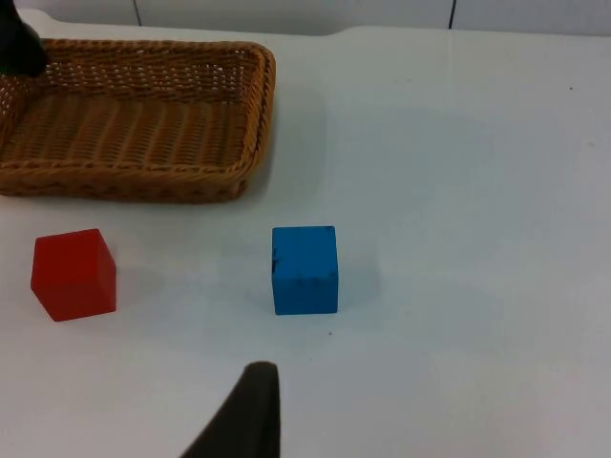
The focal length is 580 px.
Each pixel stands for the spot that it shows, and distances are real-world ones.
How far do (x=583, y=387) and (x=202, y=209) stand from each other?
342 millimetres

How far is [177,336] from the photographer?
44.9 cm

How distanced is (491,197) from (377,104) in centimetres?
17.1

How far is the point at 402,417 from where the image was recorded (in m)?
0.40

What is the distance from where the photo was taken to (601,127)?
597 millimetres

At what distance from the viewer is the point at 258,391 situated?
0.10m

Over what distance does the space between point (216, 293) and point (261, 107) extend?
0.581 ft

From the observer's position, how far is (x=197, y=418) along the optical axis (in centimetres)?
40.6

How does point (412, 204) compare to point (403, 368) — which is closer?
point (403, 368)

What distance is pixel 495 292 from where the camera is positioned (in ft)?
1.54

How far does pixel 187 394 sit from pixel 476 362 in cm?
21.1

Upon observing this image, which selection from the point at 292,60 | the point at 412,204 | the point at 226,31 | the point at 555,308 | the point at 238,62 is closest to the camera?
the point at 555,308

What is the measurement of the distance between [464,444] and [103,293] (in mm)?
280

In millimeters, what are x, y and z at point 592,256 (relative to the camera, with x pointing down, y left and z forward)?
(9, -240, 490)

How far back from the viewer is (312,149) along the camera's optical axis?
1.922 ft

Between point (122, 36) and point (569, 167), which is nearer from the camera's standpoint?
point (569, 167)

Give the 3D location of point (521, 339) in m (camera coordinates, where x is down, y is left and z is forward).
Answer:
(0.071, -0.163, 0.441)

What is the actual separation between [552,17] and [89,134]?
0.56m

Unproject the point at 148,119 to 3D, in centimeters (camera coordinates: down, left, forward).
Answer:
(-13.0, 16.0, 60.1)

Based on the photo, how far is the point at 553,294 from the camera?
18.37 inches

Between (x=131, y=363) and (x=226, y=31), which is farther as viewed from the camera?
(x=226, y=31)

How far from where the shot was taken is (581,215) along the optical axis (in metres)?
0.52

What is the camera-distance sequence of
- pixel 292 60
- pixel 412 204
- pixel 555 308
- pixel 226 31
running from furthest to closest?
1. pixel 226 31
2. pixel 292 60
3. pixel 412 204
4. pixel 555 308
